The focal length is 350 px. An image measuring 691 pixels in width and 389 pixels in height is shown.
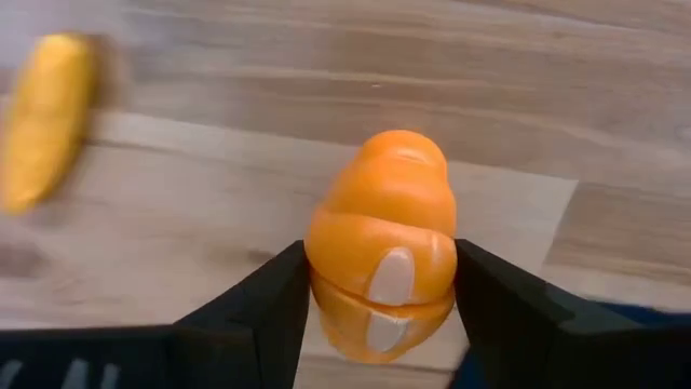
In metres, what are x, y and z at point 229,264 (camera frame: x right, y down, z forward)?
(-0.046, 0.026, 0.131)

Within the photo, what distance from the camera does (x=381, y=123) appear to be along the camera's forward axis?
0.11 m

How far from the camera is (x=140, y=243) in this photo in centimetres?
12.9

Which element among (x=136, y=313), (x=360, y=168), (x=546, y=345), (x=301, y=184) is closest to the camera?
(x=546, y=345)

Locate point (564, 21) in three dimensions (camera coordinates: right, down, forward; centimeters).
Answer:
(5.8, -4.7, 9.4)

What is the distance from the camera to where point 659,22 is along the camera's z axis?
9.4 centimetres

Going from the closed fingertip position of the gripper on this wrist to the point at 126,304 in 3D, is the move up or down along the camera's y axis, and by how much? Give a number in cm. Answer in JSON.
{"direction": "down", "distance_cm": 2.6}

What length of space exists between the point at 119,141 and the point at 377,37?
0.291 ft

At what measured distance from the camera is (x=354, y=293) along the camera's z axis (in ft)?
0.29

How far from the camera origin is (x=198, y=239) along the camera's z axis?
5.01 inches

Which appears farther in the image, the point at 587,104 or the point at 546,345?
the point at 587,104

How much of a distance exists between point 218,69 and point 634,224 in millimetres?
144

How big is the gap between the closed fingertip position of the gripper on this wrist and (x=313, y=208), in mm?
30

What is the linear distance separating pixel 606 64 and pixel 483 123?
1.44 inches

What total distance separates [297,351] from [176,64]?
89 mm

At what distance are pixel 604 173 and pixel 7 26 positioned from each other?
0.610 ft

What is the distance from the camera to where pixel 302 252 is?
9.6 centimetres

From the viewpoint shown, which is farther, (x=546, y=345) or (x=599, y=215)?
(x=599, y=215)

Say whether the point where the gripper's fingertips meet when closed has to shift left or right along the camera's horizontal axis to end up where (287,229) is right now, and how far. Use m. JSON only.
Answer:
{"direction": "left", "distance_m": 0.033}

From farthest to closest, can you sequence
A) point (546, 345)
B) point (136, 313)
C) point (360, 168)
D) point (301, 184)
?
1. point (136, 313)
2. point (301, 184)
3. point (360, 168)
4. point (546, 345)

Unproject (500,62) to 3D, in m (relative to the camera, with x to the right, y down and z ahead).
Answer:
(0.042, -0.038, 0.099)

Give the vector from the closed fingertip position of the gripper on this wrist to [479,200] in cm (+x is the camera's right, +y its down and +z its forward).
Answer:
(3.2, -1.6, 0.7)

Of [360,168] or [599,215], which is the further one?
[599,215]

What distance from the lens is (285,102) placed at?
10.6 centimetres

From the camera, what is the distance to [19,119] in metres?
0.10

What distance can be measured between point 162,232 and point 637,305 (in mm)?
179

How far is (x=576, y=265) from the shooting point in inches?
4.92
